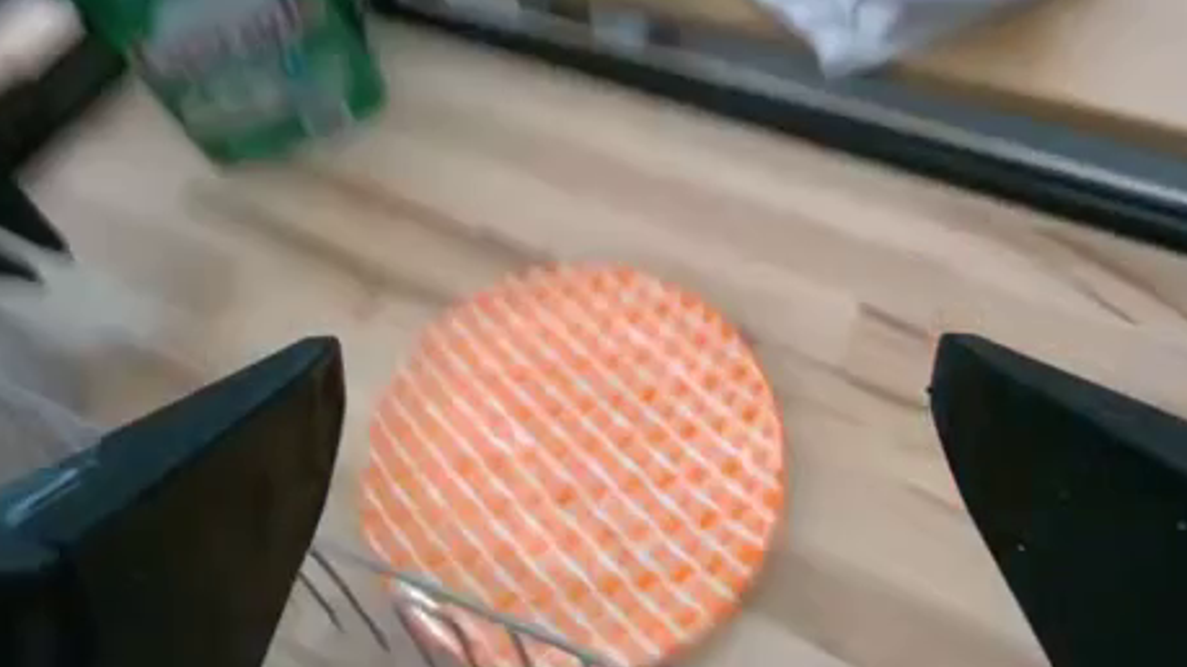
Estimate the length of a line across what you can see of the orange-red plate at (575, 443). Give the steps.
Physical size ≈ 21.9 cm
Opposite edges: (404, 367), (774, 529)
Size in the image = √((774 - 404)² + (529 - 367)²) = 404 px
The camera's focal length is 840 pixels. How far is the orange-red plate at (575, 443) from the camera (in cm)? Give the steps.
Depth = focal length · physical size / size in the image = 840 · 21.9 / 404 = 45.5 cm
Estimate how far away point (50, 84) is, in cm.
69.6
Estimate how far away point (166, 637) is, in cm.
6.8
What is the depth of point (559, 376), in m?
0.47
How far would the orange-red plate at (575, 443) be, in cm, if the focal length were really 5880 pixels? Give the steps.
Depth = focal length · physical size / size in the image = 5880 · 21.9 / 404 = 318.7 cm
